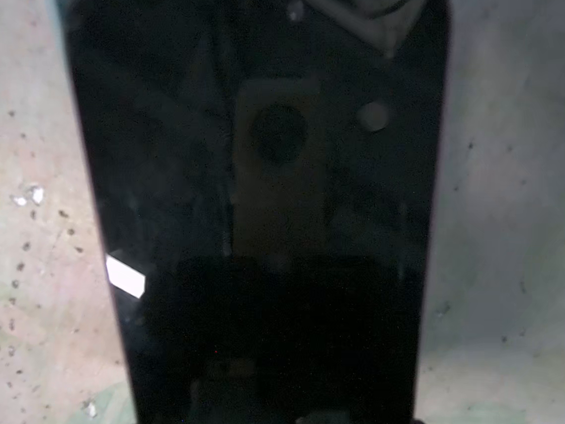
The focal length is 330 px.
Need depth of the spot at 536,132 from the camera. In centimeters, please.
9.3 cm
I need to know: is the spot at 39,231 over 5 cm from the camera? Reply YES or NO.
YES
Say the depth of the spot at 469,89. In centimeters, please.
8.8 cm
